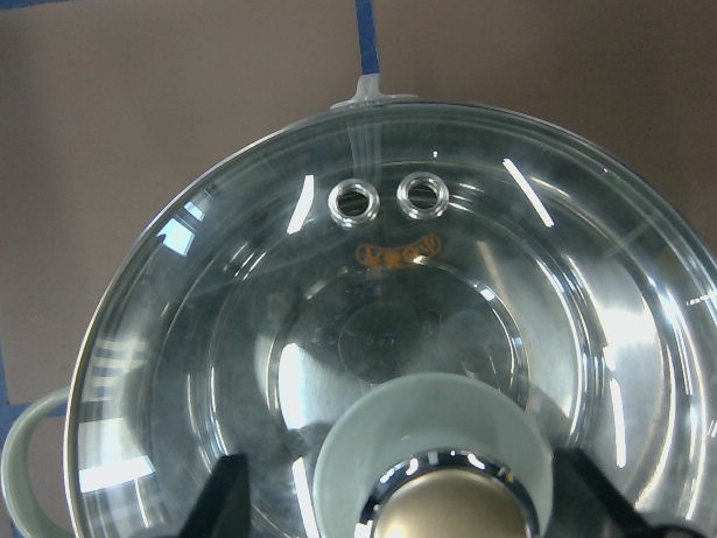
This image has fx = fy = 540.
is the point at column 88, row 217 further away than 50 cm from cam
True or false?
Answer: false
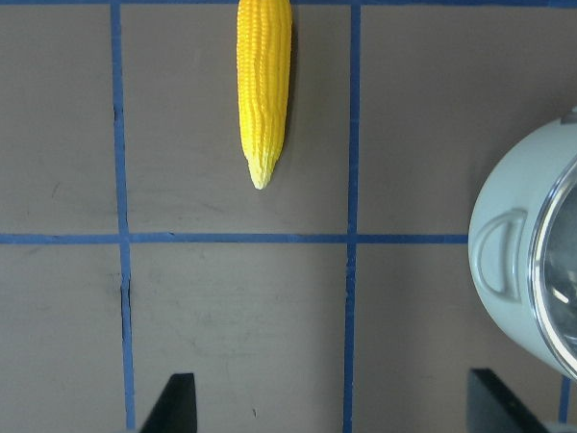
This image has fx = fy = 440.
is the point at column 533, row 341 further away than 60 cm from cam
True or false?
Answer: false
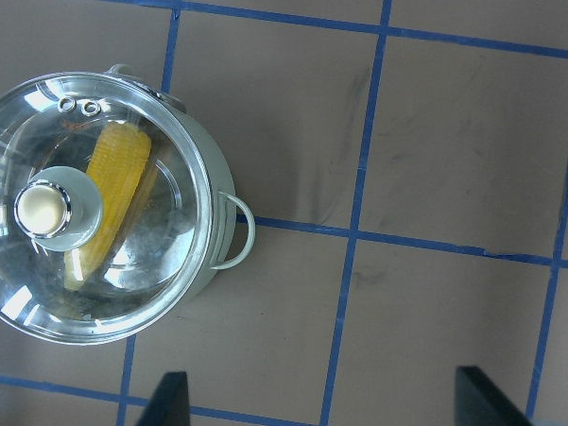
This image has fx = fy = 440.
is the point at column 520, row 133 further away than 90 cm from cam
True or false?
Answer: false
